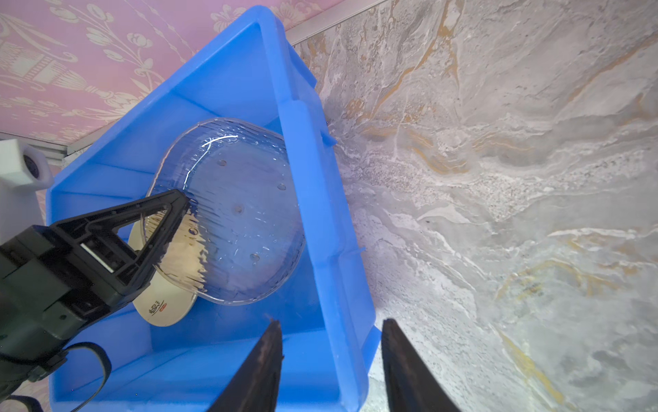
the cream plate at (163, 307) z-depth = 30.5 centimetres
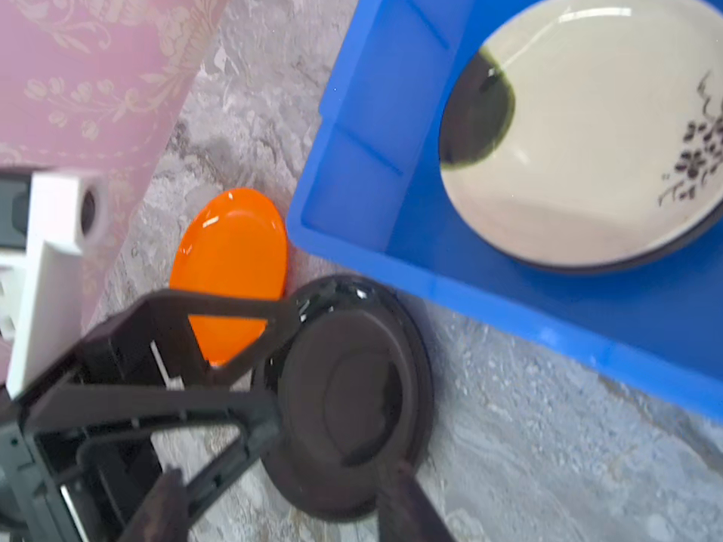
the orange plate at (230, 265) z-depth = 45.4 centimetres
